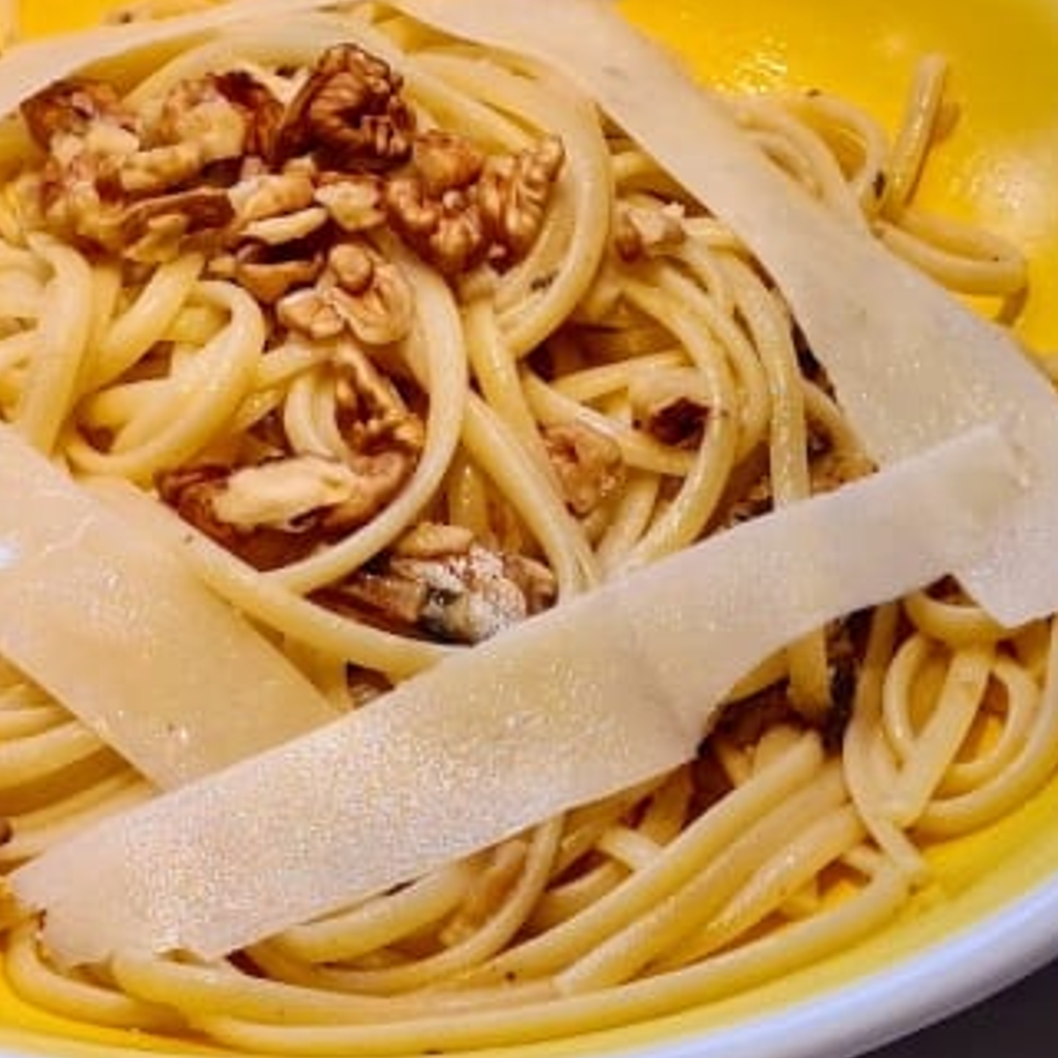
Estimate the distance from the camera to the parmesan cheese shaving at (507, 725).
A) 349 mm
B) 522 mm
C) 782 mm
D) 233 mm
A
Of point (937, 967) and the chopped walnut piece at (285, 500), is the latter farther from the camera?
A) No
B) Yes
B
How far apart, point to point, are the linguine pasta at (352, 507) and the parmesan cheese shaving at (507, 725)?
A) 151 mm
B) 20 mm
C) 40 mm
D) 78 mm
C
